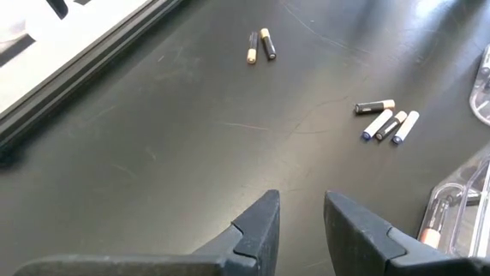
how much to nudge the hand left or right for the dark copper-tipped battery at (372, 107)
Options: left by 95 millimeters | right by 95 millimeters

right by 95 millimeters

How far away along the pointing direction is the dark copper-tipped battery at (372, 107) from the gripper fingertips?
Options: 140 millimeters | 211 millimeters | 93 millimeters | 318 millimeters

211 millimeters

